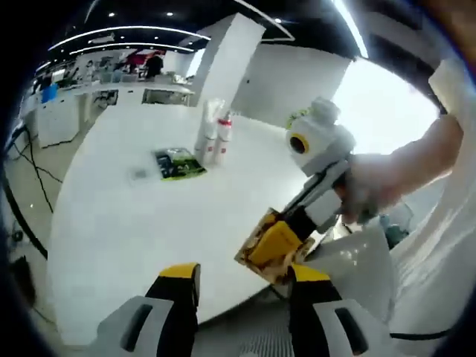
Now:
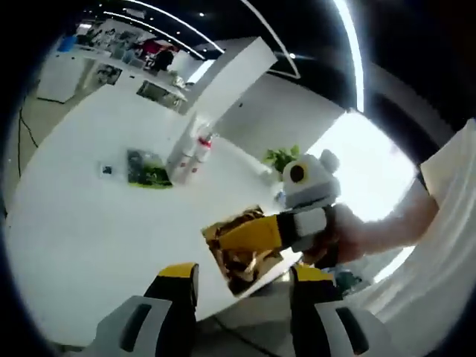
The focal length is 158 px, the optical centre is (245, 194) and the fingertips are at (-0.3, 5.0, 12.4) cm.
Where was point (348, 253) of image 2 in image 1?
[388, 198]
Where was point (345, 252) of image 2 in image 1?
[384, 198]
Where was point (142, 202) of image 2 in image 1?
[180, 194]
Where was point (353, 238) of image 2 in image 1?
[388, 183]
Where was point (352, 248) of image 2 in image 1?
[390, 192]
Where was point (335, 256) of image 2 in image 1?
[373, 208]
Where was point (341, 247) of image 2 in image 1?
[377, 196]
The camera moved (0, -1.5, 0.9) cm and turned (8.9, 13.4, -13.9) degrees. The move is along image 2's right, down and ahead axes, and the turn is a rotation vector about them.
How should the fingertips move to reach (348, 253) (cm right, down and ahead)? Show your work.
Match in image 1: (388, 198)
Lens distortion: too large to triangulate
Depth by eye ≈ 17.0 cm
Right of the camera ≈ 14.0 cm
Down from the camera ≈ 8.1 cm
Offset = (right, down, depth) − fingertips = (14.0, 8.1, 17.0) − (-0.3, 5.0, 12.4) = (14.3, 3.1, 4.6) cm
If I closed now, would that point be between the fingertips? no
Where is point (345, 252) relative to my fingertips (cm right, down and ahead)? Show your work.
Match in image 1: (384, 198)
Lens distortion: too large to triangulate
Depth by eye ≈ 17.2 cm
Right of the camera ≈ 13.6 cm
Down from the camera ≈ 7.9 cm
Offset = (right, down, depth) − fingertips = (13.6, 7.9, 17.2) − (-0.3, 5.0, 12.4) = (13.9, 2.9, 4.8) cm
If I closed now, would that point be between the fingertips? no
